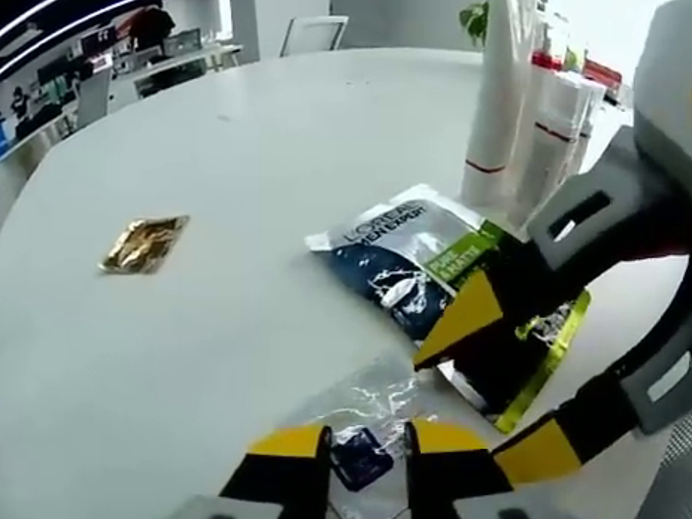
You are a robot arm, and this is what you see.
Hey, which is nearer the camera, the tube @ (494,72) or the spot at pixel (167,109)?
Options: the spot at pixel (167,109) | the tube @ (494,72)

the tube @ (494,72)

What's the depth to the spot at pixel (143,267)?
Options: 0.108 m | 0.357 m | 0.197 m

0.197 m

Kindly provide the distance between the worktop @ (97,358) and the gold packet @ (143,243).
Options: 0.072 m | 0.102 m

0.102 m

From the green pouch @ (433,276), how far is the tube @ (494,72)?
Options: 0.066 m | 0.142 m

0.142 m

